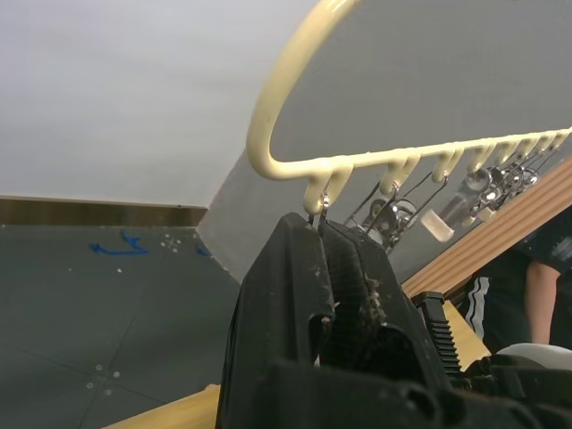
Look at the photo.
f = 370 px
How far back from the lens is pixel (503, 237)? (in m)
0.504
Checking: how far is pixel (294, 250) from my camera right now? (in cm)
7.4
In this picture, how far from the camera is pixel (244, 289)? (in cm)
7.4
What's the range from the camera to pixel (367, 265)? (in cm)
7.4
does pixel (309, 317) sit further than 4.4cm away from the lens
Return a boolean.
true
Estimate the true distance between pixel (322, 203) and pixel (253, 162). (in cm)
2.4
